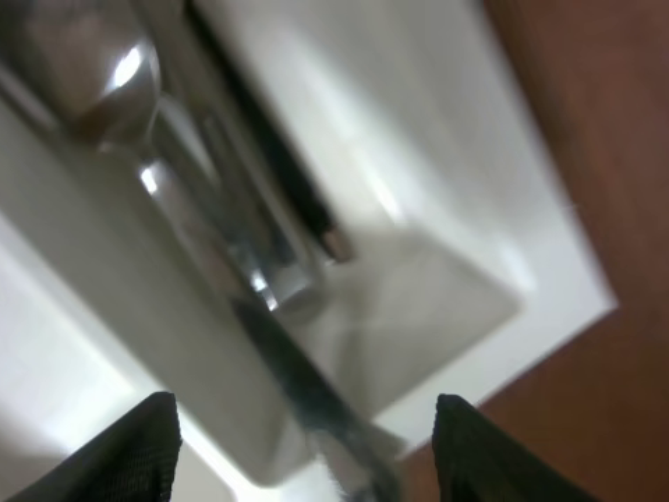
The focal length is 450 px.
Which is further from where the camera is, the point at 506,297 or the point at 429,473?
the point at 429,473

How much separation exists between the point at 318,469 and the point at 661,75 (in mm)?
191

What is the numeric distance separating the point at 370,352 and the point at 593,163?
11.6cm

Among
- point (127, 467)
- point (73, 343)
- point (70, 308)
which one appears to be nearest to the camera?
point (127, 467)

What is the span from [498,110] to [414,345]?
0.077 metres

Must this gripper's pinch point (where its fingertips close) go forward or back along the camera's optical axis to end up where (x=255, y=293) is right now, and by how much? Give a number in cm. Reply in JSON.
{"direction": "forward", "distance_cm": 3.2}

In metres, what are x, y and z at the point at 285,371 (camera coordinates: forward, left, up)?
(0.125, 0.014, -0.033)

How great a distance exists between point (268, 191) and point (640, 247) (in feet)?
0.529

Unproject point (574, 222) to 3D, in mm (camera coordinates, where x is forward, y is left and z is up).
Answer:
(189, -97, 12)

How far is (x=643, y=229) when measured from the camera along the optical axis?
0.652ft

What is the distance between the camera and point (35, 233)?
0.100m

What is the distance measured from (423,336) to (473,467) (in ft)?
0.262

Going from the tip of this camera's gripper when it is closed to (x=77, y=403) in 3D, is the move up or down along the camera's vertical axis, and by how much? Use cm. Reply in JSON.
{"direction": "down", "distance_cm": 2.0}

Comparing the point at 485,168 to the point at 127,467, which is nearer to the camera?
the point at 127,467

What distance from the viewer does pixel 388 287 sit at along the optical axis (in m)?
0.169

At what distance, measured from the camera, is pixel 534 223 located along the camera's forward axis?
14.3 centimetres

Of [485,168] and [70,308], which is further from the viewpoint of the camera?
[485,168]

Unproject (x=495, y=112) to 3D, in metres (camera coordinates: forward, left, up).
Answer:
(0.134, -0.046, 0.040)

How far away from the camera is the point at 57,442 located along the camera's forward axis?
15.5cm

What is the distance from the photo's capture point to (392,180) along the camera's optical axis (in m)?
0.159

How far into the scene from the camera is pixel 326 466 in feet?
0.429

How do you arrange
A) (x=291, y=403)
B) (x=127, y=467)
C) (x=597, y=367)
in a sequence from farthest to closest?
(x=597, y=367) → (x=291, y=403) → (x=127, y=467)

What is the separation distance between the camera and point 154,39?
0.128m

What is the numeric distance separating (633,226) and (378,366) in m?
0.129

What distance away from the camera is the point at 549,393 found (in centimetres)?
20.9

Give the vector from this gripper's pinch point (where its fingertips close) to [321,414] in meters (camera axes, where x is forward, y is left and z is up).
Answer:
(0.033, -0.003, -0.012)

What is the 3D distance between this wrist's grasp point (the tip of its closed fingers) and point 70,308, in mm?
59
